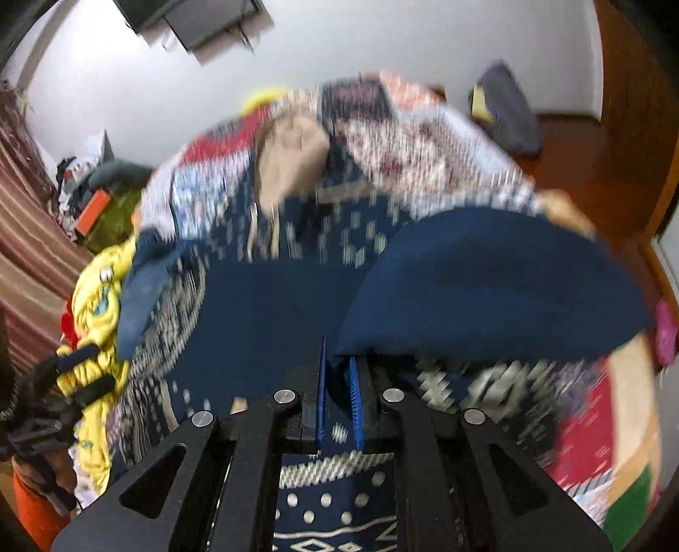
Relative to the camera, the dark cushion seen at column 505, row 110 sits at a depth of 30.1 in.
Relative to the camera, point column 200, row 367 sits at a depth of 8.9 in.
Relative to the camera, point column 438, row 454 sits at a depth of 1.9 in.
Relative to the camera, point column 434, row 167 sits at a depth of 12.4 in.
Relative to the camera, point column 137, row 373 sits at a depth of 10.5 in.
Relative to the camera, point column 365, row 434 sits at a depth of 2.4 in.
